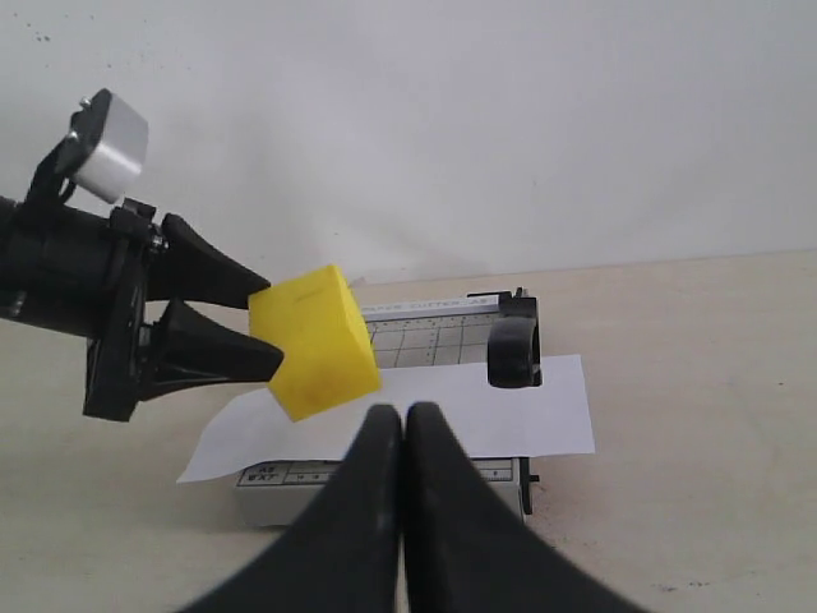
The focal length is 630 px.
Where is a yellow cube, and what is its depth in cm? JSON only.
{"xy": [308, 313], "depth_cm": 35.4}
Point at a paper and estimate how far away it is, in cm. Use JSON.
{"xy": [543, 420], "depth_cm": 39.3}
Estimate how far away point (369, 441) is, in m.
0.099
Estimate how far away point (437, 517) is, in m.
0.078
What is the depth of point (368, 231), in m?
0.700
